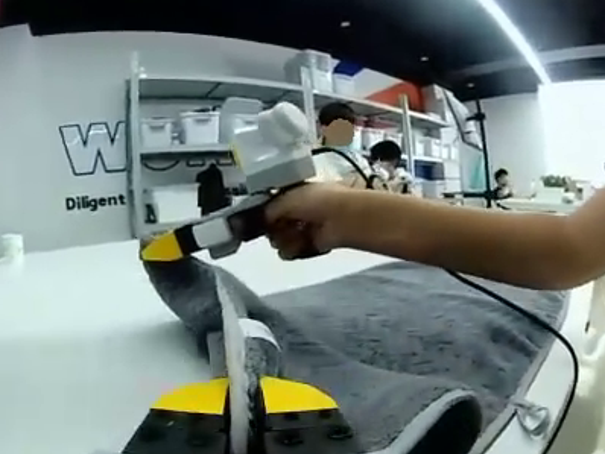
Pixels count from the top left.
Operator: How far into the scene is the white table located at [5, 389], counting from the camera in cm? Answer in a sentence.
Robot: The distance from the camera to the white table located at [5, 389] is 15.4 centimetres.
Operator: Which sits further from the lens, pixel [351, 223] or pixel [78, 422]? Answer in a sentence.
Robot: Between pixel [351, 223] and pixel [78, 422], the one that lies farther from the camera is pixel [351, 223].
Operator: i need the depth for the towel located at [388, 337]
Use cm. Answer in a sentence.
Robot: Along the camera's viewing axis, the towel located at [388, 337] is 28.7 centimetres out.
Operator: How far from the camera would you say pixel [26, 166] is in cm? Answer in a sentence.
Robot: Pixel [26, 166] sits 186.9 centimetres from the camera.
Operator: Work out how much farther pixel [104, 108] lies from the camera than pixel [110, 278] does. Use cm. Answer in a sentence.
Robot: Pixel [104, 108] is more remote from the camera than pixel [110, 278] by 176.6 centimetres.
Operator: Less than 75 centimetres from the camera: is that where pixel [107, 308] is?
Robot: yes
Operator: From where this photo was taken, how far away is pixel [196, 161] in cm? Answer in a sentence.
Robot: The distance between the lens and pixel [196, 161] is 283.1 centimetres.
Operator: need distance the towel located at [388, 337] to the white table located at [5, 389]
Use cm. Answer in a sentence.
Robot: A straight line from the towel located at [388, 337] to the white table located at [5, 389] would be 34.6 centimetres long.
